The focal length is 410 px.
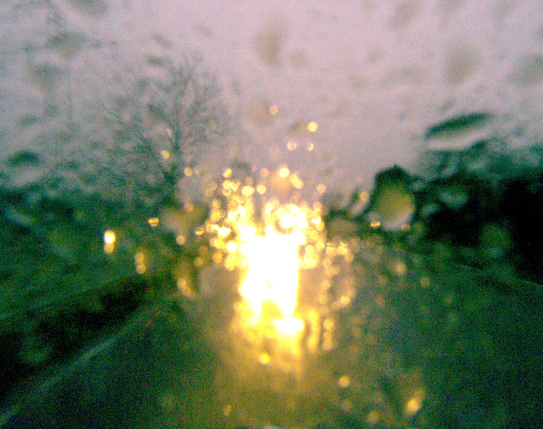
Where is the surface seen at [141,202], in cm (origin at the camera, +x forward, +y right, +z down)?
(3008, -946, -89)

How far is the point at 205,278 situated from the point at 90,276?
97.1 ft

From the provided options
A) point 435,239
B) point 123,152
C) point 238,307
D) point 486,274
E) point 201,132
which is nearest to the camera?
point 238,307

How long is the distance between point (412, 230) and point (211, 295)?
23857 millimetres

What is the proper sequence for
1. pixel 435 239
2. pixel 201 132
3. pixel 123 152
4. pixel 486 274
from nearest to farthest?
pixel 486 274 → pixel 123 152 → pixel 435 239 → pixel 201 132

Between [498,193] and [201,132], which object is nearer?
[498,193]

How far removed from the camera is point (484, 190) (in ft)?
72.2

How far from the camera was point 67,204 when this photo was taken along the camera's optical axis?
4595cm

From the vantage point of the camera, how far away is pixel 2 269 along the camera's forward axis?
46507 mm

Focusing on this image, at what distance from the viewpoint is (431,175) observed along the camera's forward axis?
2978 centimetres

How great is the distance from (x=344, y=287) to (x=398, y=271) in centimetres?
320

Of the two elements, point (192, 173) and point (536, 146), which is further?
point (192, 173)

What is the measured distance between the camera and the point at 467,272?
38.1 feet

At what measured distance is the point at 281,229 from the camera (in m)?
18.8

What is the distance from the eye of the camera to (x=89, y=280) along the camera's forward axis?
113ft

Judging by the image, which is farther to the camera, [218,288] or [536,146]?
[536,146]

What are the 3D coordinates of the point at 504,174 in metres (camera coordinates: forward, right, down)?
(22.60, 12.87, -2.20)

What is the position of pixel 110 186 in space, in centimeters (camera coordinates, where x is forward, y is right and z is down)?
(2754, -1070, -186)

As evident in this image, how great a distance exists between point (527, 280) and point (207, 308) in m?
7.73

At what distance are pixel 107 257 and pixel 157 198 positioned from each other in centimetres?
3571

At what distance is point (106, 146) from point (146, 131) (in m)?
2.58

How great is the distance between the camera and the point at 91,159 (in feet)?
72.3

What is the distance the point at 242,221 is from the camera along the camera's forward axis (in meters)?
61.1
